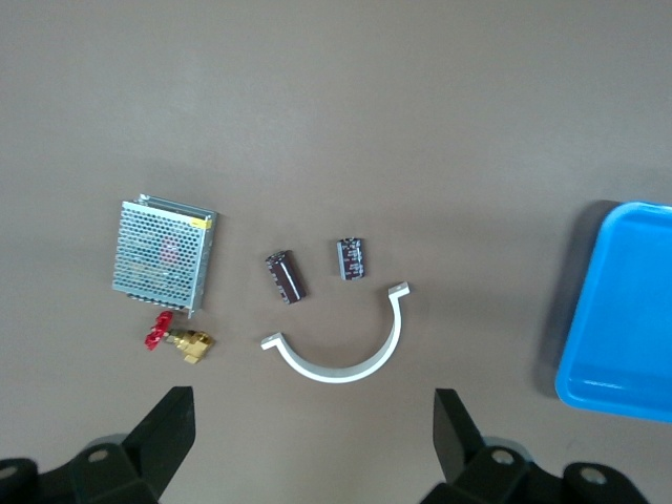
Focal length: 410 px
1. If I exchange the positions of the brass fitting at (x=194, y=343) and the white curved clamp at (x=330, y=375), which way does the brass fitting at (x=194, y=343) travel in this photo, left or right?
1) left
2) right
2
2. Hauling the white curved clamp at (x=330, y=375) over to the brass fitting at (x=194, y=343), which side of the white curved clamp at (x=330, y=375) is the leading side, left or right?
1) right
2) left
2
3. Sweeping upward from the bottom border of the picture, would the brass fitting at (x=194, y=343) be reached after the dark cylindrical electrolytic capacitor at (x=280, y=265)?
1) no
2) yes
1
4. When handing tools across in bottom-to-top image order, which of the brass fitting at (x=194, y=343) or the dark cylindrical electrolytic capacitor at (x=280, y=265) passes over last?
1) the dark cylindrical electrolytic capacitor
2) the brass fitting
1
